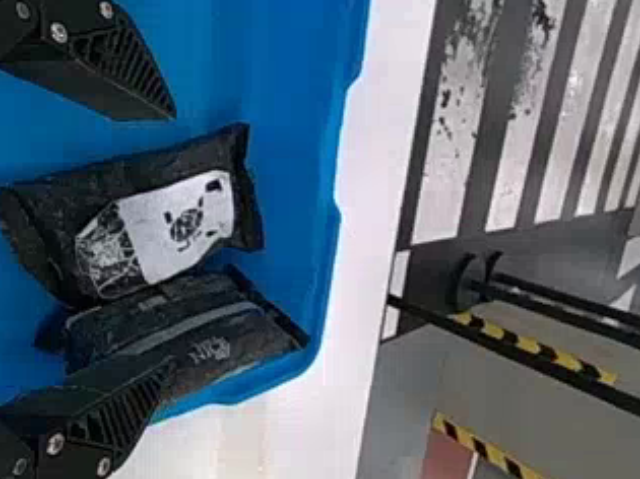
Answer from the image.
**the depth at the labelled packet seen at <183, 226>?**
26.0 centimetres.

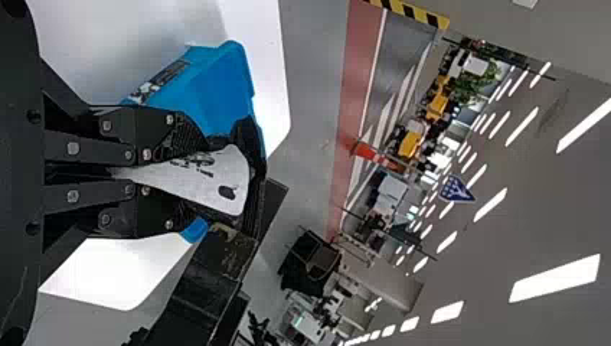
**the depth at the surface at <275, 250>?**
435.3 centimetres.

